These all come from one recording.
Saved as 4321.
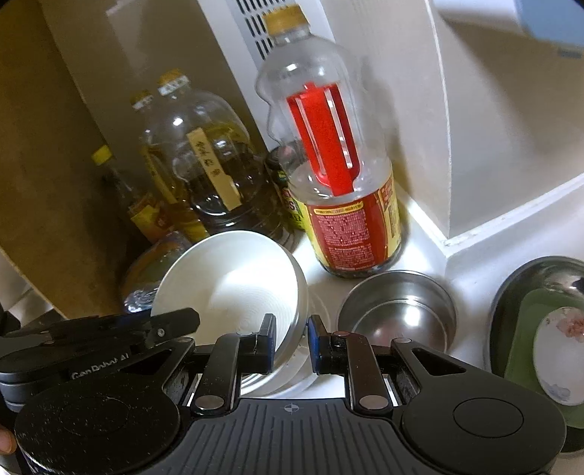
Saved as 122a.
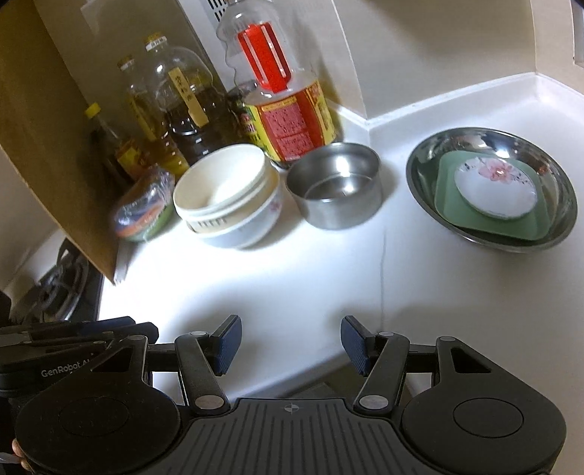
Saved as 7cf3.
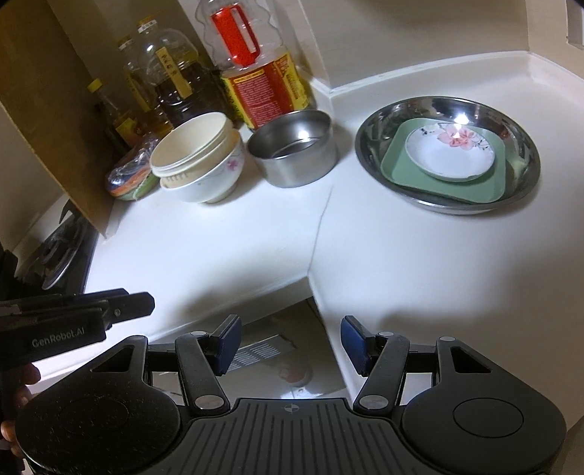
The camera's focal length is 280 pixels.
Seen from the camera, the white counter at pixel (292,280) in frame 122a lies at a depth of 29 centimetres.
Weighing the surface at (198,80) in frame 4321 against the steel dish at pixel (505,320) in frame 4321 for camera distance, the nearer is the steel dish at pixel (505,320) in frame 4321.
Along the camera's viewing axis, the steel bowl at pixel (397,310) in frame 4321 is 28 centimetres out.
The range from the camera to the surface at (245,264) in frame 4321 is 19 centimetres.
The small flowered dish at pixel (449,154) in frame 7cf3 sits 28 centimetres from the camera.
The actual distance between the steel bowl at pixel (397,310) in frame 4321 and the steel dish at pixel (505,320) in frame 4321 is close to 12 centimetres.
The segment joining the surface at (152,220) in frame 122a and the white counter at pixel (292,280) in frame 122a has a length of 26 centimetres.
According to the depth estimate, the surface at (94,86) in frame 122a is 45 centimetres from the camera.
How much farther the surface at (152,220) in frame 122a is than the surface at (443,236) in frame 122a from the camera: 15 centimetres.
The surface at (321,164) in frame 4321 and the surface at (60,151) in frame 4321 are 41 centimetres apart.
